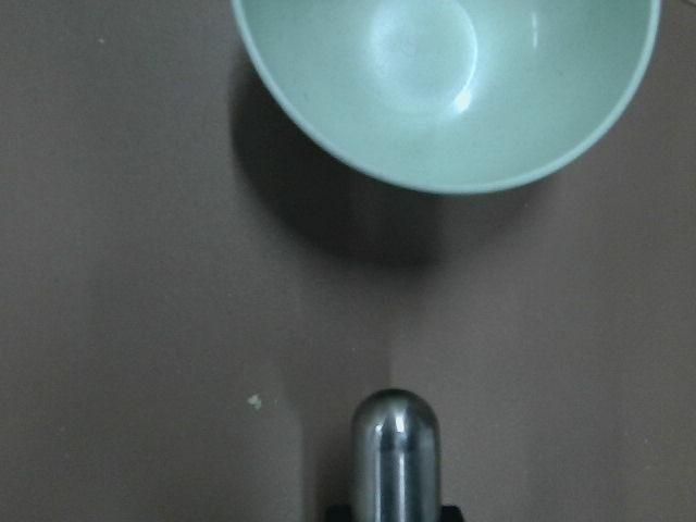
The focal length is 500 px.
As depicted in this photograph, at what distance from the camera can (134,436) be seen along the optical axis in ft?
0.631

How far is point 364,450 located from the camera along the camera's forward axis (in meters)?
0.143

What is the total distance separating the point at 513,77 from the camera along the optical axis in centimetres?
19.6

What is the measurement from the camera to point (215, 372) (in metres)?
0.196

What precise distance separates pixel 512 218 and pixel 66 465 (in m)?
0.201

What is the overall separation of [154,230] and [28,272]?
1.90 inches

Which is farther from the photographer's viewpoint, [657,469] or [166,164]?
[657,469]

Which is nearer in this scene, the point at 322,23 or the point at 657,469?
the point at 322,23

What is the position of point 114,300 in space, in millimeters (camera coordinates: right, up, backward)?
(-89, -16, -192)

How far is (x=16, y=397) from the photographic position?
0.187 meters

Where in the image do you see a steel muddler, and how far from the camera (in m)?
(397, 451), 0.139 m

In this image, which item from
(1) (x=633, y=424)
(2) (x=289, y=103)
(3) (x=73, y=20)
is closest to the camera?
(2) (x=289, y=103)

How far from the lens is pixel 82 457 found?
0.190m

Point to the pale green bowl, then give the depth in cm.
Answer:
(445,88), 20.1 cm

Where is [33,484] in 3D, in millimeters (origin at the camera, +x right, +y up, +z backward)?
(-119, -85, -188)

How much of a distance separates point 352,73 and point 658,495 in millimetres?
223

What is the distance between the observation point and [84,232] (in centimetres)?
19.0

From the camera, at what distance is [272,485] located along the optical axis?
0.198m

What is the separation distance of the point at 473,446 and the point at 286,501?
0.079m
